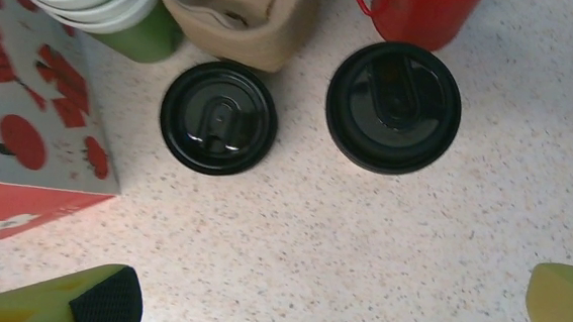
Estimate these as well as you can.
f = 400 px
Which of the lidded coffee cup @ x=394, y=106 or the loose lid @ x=217, y=117 would a right-to-left scan of the image pass over second?
The loose lid.
Rotate this picture by 180°. Which side is the loose lid @ x=217, y=117 on relative to the lidded coffee cup @ x=394, y=106, left or right?
Right.
